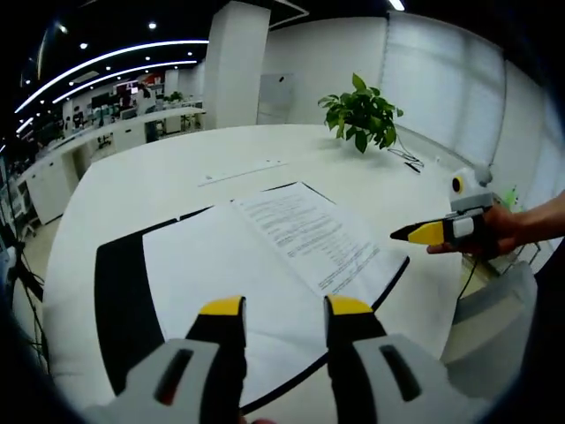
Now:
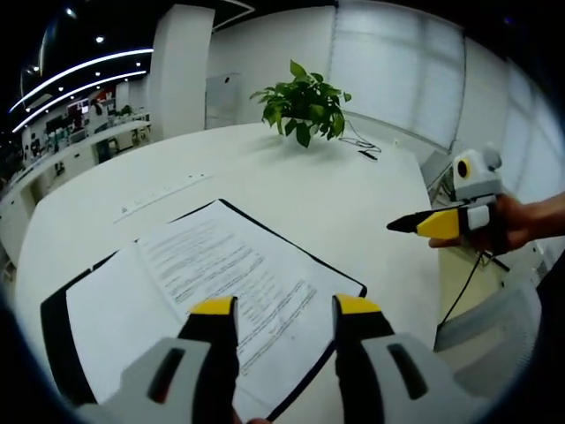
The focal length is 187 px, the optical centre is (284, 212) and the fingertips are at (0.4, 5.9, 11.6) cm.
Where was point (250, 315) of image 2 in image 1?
[335, 259]
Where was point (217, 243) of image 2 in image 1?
[305, 210]
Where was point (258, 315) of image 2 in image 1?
[340, 260]
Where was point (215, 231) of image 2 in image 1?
[302, 203]
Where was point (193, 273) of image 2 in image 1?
[291, 227]
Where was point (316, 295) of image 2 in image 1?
[379, 253]
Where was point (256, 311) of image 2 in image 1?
[338, 257]
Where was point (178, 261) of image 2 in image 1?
[277, 218]
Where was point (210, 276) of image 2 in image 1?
[304, 231]
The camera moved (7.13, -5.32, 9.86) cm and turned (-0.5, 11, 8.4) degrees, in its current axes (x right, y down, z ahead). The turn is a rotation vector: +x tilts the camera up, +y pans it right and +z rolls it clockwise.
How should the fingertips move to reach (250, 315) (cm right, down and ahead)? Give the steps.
Match in image 1: (335, 259)
Lens distortion: too large to triangulate
Depth by eye ≈ 17.8 cm
Right of the camera ≈ -3.7 cm
Down from the camera ≈ 11.3 cm
From the fingertips = (right, down, depth) - fingertips = (-3.7, 11.3, 17.8) - (0.4, 5.9, 11.6) = (-4.1, 5.4, 6.2) cm
Between the fingers? no
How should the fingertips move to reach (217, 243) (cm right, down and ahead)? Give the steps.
Match in image 1: (305, 210)
Lens distortion: too large to triangulate
Depth by eye ≈ 26.2 cm
Right of the camera ≈ -10.0 cm
Down from the camera ≈ 4.6 cm
From the fingertips = (right, down, depth) - fingertips = (-10.0, 4.6, 26.2) - (0.4, 5.9, 11.6) = (-10.4, -1.3, 14.6) cm
Between the fingers? no
